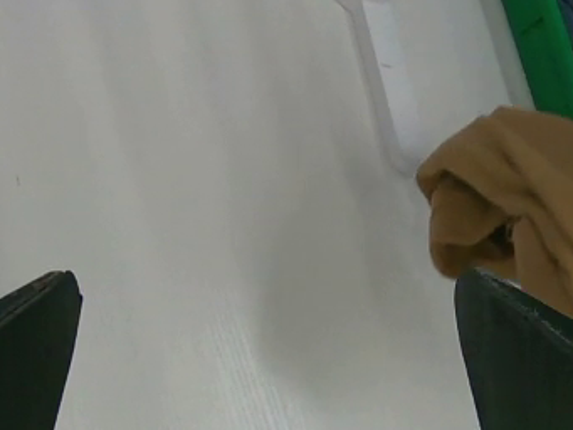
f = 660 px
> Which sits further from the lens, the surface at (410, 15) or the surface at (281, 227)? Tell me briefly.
My answer is the surface at (410, 15).
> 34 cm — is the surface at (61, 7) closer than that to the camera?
no
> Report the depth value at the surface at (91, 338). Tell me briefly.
Estimated at 42.4 cm.
